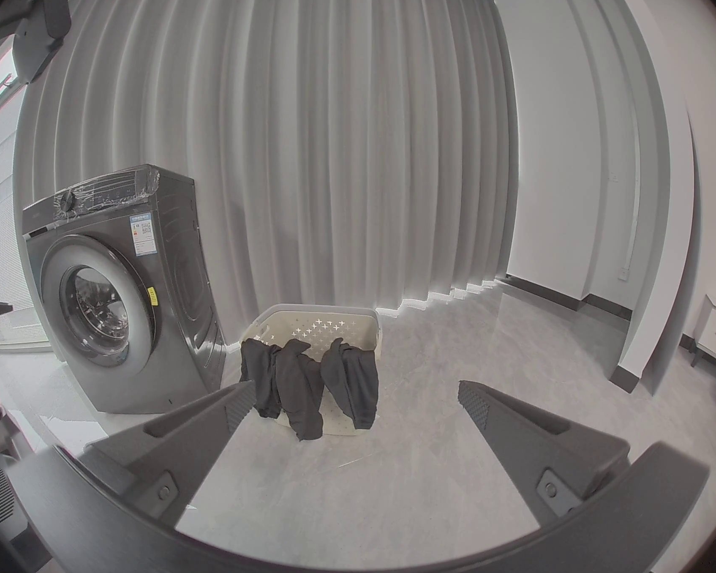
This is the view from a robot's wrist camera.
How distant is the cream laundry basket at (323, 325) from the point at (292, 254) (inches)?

18.1 inches.

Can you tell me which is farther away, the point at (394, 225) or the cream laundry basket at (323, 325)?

The point at (394, 225).

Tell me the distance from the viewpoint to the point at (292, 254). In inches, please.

41.3 inches.

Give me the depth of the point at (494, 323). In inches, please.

48.8 inches.

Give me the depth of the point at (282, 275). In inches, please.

43.5 inches.

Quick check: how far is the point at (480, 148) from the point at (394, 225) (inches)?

34.6 inches.

